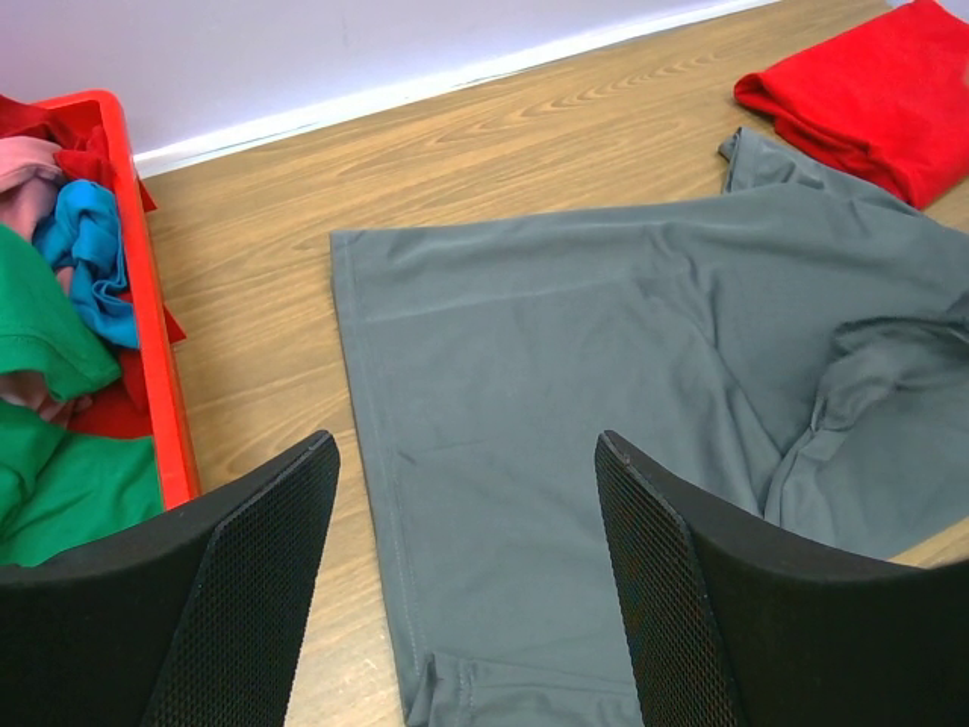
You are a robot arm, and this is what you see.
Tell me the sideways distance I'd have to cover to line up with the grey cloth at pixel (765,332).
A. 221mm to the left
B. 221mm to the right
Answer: B
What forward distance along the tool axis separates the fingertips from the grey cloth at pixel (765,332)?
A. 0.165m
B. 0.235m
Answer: B
